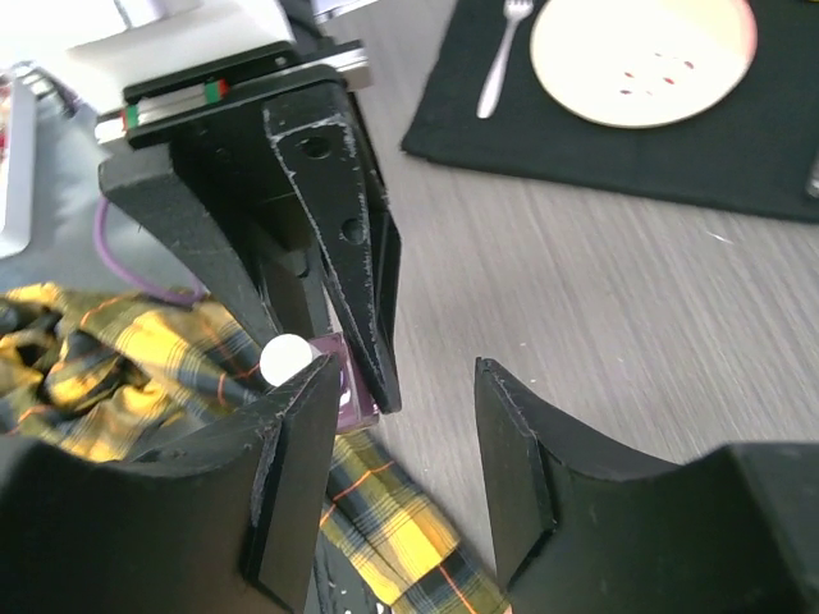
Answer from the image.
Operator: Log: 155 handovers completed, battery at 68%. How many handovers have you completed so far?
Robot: 155 handovers.
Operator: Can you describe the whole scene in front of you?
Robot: I'm looking at a grey table with yellow and dark plaid cloth on it, and a dark mat with a light plate and a fork near the top. Another black gripper reaches in from the upper left, with a small pinkish object and a white round piece at its tips. My own dark fingers are at the bottom of the view.
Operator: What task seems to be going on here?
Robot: Possibly passing a small object between two grippers.
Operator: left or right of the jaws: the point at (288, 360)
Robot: left
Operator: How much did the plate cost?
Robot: I can't tell from the photo.
